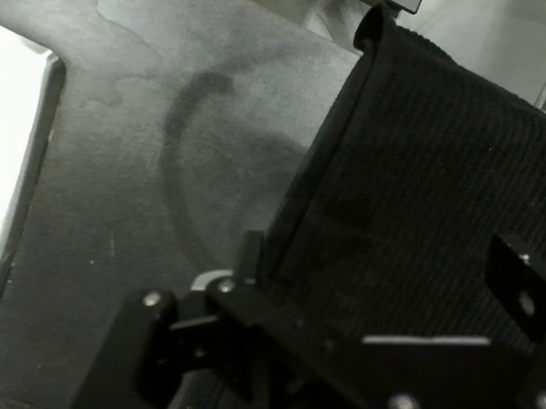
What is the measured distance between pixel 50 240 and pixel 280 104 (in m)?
0.145

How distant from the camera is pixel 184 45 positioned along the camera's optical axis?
0.707 ft

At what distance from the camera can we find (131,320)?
101 mm

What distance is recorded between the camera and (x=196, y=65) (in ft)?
0.715

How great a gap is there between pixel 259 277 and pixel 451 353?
6.0 centimetres

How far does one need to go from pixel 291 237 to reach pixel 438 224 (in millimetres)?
87

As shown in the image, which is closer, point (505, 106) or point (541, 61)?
point (505, 106)

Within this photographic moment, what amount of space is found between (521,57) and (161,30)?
3.951 feet

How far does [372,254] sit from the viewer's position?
240 millimetres

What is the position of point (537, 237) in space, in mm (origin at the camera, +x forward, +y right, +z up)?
(243, 161, -20)

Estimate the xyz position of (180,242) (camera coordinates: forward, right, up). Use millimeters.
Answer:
(238, -52, -22)

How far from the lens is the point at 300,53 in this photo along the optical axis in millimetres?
219

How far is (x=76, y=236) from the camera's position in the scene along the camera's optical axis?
23.5 cm

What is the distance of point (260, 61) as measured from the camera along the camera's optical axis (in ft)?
0.718

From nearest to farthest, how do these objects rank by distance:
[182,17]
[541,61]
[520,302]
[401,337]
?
1. [520,302]
2. [182,17]
3. [401,337]
4. [541,61]

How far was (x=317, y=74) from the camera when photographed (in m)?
0.222

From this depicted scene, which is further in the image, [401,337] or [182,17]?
[401,337]

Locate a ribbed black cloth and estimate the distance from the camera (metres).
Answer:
[449, 165], 0.230 metres
